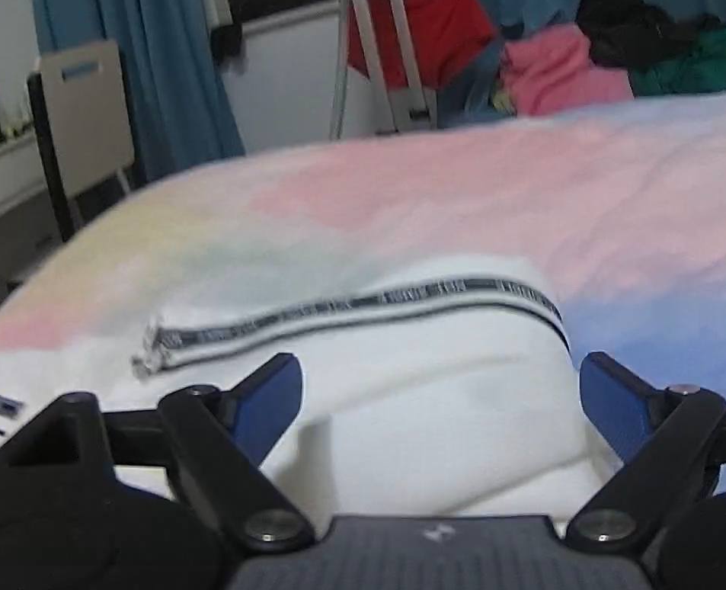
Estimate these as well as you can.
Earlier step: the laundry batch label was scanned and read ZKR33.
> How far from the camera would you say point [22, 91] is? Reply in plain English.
Looks like 69.2 inches.
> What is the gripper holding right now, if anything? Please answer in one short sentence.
The gripper isn't holding anything; its jaws are open in front of a folded white cloth.
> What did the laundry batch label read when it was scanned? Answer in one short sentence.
The laundry batch label read ZKR33.
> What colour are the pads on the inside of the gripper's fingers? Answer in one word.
Blue
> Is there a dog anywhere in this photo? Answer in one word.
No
